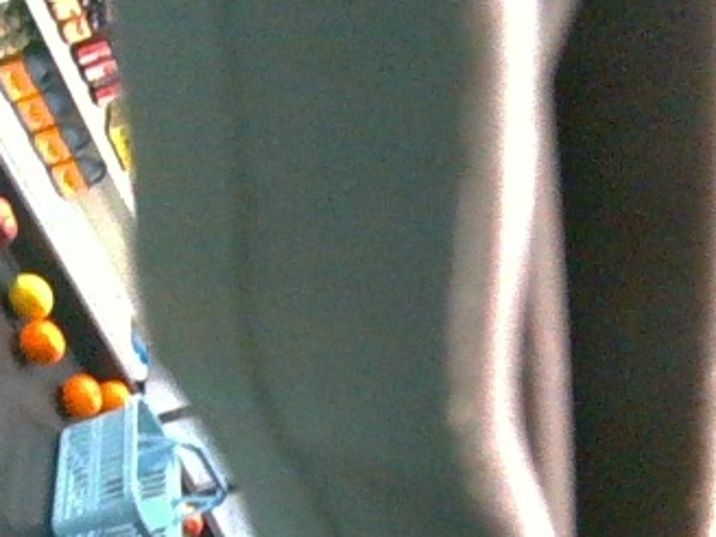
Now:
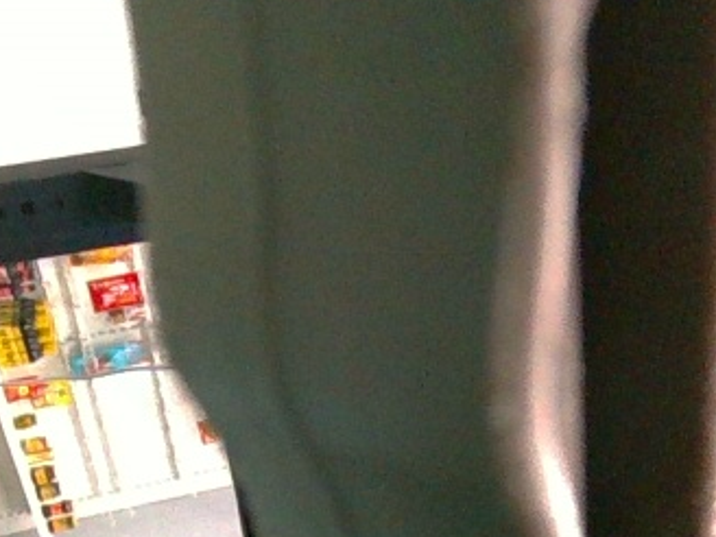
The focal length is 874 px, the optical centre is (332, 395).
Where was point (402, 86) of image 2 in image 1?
moved
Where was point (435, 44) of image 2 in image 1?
moved
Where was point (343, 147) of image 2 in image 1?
moved
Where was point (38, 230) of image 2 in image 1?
out of view
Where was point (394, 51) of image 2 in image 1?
moved
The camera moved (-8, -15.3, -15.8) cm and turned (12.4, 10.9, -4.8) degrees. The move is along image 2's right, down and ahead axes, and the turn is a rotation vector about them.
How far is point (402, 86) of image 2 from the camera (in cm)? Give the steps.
Same point in image 1: it moved, so can't triangulate
Estimated depth: about 5.2 cm
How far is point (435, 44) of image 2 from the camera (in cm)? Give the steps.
Same point in image 1: it moved, so can't triangulate
Estimated depth: about 5.1 cm
